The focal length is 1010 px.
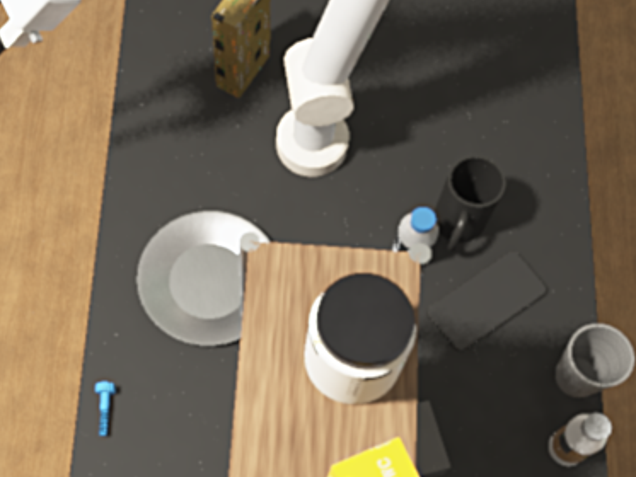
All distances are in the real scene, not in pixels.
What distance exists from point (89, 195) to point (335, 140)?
38.52 inches

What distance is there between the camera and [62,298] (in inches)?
82.97

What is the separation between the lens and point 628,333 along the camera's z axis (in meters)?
2.150

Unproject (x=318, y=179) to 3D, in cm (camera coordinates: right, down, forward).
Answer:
(0.0, -8.1, 139.9)

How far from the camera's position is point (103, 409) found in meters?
1.237

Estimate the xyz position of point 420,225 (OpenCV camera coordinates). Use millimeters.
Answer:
(126, -15, 1259)

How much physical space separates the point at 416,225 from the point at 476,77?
0.324 metres

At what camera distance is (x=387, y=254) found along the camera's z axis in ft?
2.951

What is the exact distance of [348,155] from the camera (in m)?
1.416

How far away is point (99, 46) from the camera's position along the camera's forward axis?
2361mm

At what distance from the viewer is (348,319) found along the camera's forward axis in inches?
29.81

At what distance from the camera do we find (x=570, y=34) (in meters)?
1.515

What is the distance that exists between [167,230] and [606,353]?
582 mm

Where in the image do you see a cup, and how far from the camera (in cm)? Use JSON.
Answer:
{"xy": [594, 362], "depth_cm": 130.2}

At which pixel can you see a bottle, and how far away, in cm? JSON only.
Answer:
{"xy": [416, 230], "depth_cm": 126.5}
